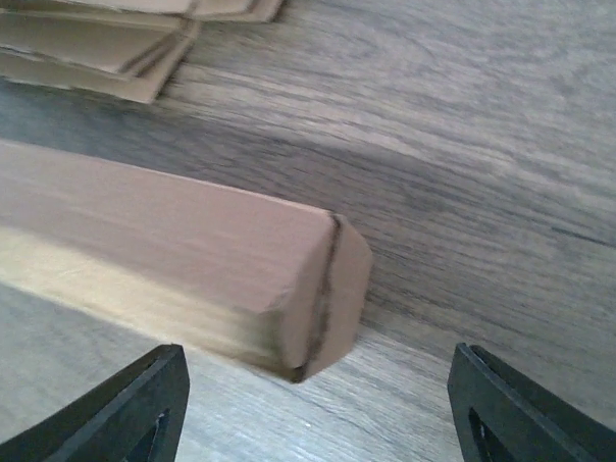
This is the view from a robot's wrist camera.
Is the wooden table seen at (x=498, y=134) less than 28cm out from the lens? Yes
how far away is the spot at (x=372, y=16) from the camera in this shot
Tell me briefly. About 24.3cm.
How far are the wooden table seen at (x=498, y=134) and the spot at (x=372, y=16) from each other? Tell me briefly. Close to 10.8cm.
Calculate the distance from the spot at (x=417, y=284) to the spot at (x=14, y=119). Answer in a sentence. It comes to 30.8cm.
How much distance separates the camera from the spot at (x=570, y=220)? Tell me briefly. 19.0cm, roughly.
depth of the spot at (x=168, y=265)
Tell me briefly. Somewhere near 9.8cm.
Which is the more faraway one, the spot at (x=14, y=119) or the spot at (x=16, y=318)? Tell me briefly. the spot at (x=14, y=119)
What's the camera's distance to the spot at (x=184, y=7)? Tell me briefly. 25.6cm, roughly.
